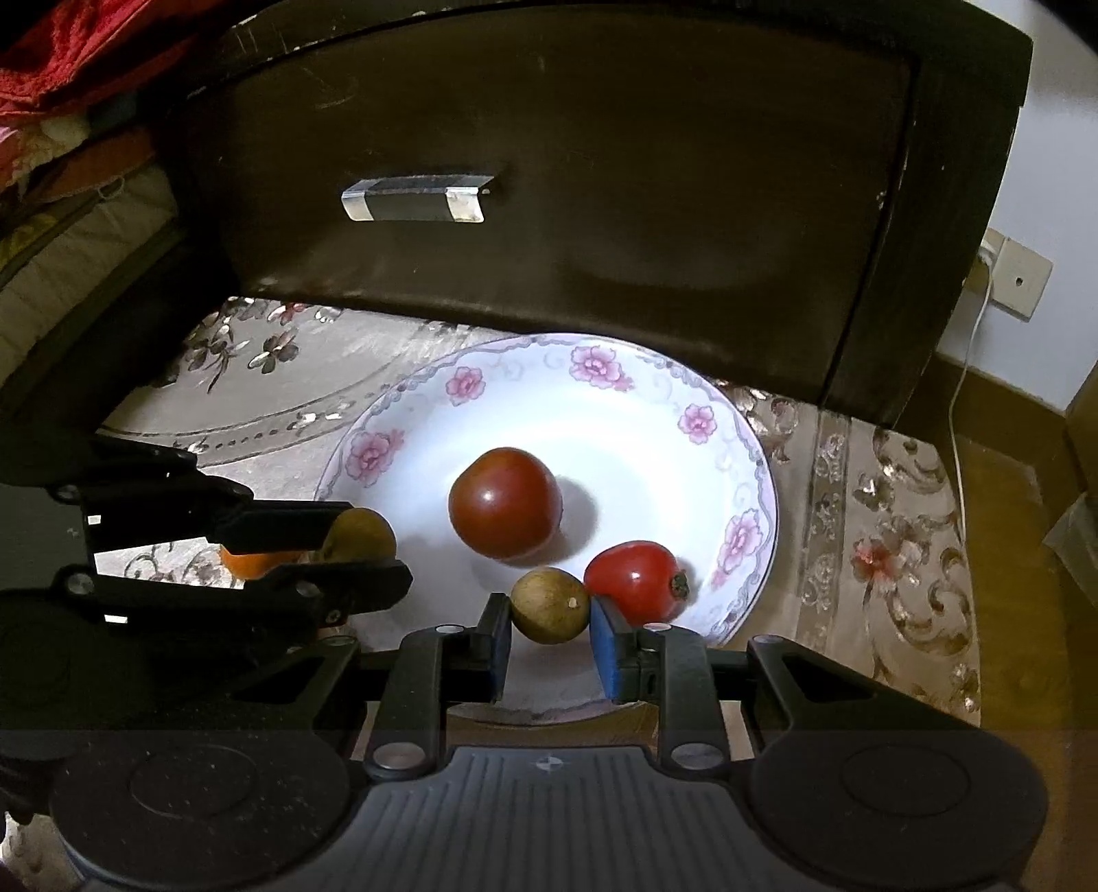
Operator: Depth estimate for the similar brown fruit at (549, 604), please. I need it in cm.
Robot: Estimated at 13.8 cm.
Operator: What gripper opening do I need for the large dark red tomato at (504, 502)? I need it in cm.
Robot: 4.1 cm, roughly.
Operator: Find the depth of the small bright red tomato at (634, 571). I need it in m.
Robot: Approximately 0.163 m.
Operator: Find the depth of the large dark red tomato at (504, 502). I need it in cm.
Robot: Its depth is about 17.8 cm.
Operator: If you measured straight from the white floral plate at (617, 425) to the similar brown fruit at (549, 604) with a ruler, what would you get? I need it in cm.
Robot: About 11.9 cm.
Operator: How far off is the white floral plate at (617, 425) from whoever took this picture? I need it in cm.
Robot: That's 23.5 cm.
